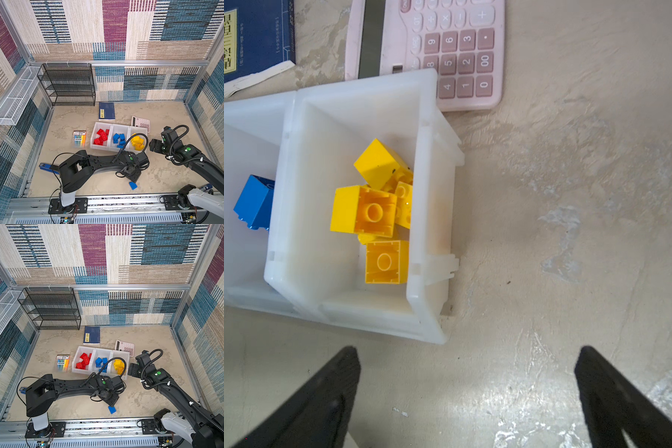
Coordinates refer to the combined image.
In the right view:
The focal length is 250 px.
The white containers at (x=362, y=92) are on the left or the right of the end effector?
left

Along the gripper's pointing direction, would the white containers at (x=362, y=92) lie beyond a 20 cm advance?
no

vertical distance from gripper axis to the white containers at (x=362, y=92) (end-effector frame), in centimetres? Roughly is fine. Just the number. Positive means up.
8

